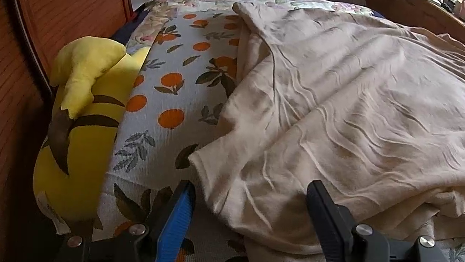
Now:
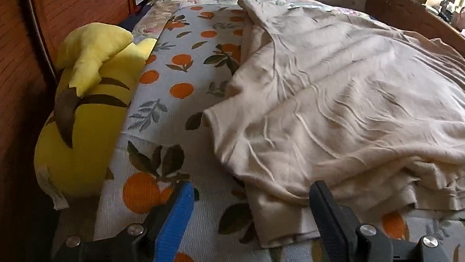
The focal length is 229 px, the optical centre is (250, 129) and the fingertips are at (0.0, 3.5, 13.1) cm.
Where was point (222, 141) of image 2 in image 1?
[213, 190]
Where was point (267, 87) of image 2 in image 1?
[266, 114]
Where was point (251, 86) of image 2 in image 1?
[247, 116]
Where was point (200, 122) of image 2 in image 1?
[189, 164]
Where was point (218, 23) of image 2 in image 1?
[211, 32]
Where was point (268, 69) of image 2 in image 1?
[267, 90]
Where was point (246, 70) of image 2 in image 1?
[241, 95]
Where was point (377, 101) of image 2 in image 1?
[391, 115]
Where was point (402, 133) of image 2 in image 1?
[421, 160]
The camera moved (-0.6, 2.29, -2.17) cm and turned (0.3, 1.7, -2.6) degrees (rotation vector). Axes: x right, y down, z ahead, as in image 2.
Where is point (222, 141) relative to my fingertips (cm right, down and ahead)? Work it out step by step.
Match in image 1: (213, 190)
Lens distortion: small
Corrected for the turn = (213, 190) rotated by (-0.3, -1.7, 2.6) degrees = (203, 190)
Shift in y = 190 - 141 = 49 px
Pixels from centre = 190 - 129 = 61 px
Depth = (focal length * move down - pixels from centre * move ahead) / shift = (229 * 2.29 - 61 * (-2.17)) / 49 = (524.41 - (-132.37)) / 49 = 656.78 / 49 = 13.4 cm
Right of the camera = (x - centre x) * depth / focal length = (222 - 250) * 13.4 / 229 = -1.6 cm
Down from the camera = (y - centre y) * depth / focal length = (141 - 129) * 13.4 / 229 = 0.7 cm
Offset = (right, down, depth) - fingertips = (-1.6, 0.7, 13.4) - (0.0, 3.5, 13.1) = (-1.6, -2.8, 0.3) cm
Between the fingers? no
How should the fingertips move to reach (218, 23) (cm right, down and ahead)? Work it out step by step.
Match in image 1: (211, 32)
Lens distortion: too large to triangulate
Estimated depth ~ 28.5 cm
Right of the camera ~ -4.4 cm
Down from the camera ~ -14.4 cm
Offset = (right, down, depth) - fingertips = (-4.4, -14.4, 28.5) - (0.0, 3.5, 13.1) = (-4.4, -17.9, 15.4) cm
Between the fingers? no
